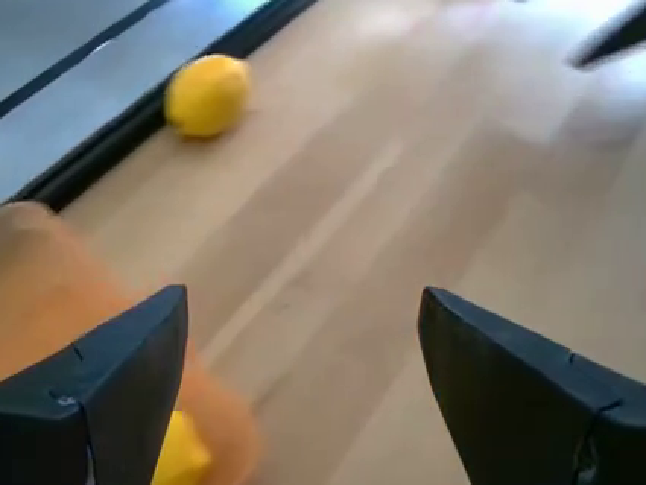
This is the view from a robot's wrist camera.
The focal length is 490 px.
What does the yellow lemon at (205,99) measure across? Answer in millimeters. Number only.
59
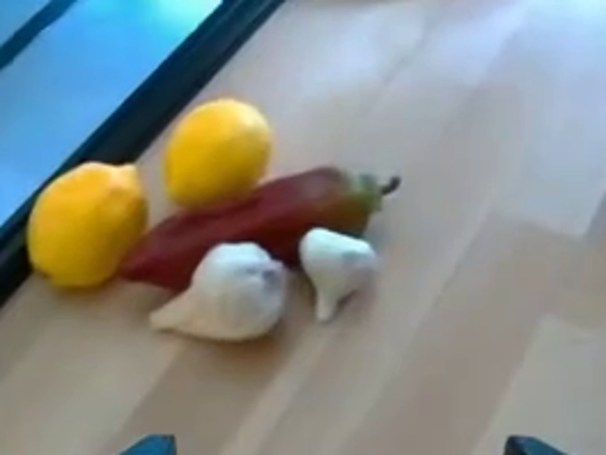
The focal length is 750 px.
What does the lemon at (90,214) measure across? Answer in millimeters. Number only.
56
